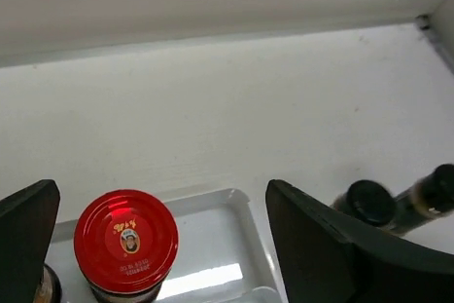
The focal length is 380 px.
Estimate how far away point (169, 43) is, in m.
0.509
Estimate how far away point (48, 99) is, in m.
0.443
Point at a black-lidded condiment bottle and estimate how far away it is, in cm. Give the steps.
Position in the image: (450, 189)
Endpoints: (419, 181), (436, 218)
Span in pixels = √((436 - 419)² + (218 - 181)²) = 41 px
Physical span ≈ 3.6 cm
Depth = focal length · physical span / span in pixels = 380 · 3.6 / 41 = 33.4 cm
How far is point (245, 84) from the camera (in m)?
0.490
